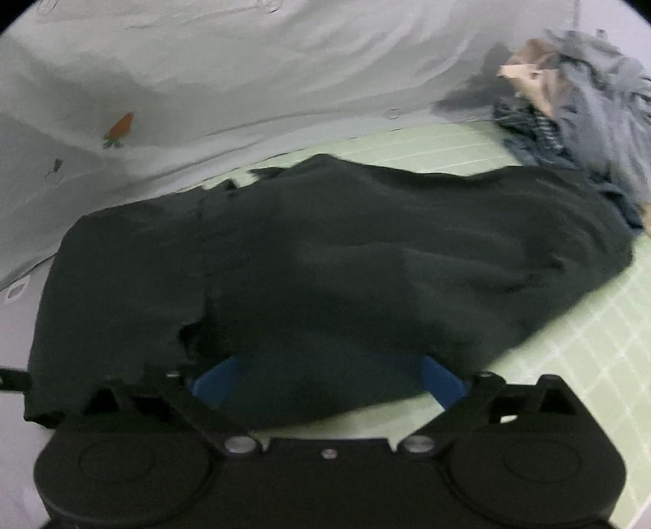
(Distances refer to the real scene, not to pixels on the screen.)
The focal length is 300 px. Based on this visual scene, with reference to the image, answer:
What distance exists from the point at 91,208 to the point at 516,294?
0.574 meters

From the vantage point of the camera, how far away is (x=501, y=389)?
7.6 cm

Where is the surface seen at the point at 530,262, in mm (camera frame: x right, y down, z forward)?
(174, -19, 219)

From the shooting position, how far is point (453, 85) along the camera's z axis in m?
0.440

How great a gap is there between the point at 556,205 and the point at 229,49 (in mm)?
423

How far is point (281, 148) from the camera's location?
17.18 inches

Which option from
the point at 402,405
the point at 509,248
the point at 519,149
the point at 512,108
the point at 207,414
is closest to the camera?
the point at 207,414

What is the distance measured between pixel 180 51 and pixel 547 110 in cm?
50.0

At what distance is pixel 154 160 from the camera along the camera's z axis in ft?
1.233

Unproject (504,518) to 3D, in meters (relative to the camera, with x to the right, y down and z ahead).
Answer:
(0.028, 0.037, 0.031)

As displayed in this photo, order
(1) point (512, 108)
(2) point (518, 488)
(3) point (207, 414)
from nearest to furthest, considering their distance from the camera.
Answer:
(2) point (518, 488) < (3) point (207, 414) < (1) point (512, 108)

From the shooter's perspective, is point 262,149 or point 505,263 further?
point 262,149

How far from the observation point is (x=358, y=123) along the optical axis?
45.2cm

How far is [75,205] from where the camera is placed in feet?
1.158

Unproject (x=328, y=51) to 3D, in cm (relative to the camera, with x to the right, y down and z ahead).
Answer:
(0.0, -32.9, 33.5)

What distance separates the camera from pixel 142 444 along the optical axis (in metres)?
0.049

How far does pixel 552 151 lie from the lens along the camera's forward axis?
31.5cm

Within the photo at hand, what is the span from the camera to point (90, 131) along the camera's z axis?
283 millimetres

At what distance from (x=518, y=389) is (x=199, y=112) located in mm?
453

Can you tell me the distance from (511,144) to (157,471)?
1.786 feet

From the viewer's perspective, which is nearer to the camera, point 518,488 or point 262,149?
point 518,488

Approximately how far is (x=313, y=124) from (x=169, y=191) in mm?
250
